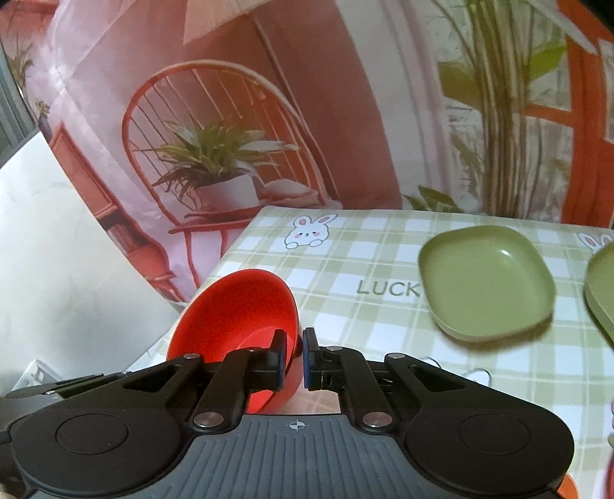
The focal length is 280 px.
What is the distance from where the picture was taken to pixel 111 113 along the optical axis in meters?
0.450

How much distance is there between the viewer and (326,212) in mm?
503

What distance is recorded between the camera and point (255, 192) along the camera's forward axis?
22.32 inches

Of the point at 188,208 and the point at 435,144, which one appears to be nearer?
the point at 435,144

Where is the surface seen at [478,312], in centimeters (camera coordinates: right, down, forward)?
(18.8, 4.4, 24.8)

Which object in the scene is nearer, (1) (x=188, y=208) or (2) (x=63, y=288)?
(1) (x=188, y=208)

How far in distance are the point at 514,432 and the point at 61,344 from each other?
1366 millimetres

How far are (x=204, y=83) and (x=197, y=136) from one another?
116 millimetres

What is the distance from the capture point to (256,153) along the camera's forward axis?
0.480 m

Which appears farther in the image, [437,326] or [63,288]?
[63,288]

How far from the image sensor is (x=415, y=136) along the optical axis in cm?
35.6

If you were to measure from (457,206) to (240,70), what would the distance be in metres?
0.400

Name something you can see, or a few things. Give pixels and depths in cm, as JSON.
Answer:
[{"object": "red bowl", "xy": [238, 307], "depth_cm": 20.9}, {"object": "green square plate", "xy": [487, 280], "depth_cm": 26.9}]

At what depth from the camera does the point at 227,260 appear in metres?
0.487

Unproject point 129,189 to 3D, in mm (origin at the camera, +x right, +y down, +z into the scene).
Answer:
(-414, -202, 632)

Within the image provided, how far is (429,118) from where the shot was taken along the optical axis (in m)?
0.323

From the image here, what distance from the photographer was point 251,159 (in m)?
0.495

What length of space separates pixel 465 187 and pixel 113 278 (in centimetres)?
114.6
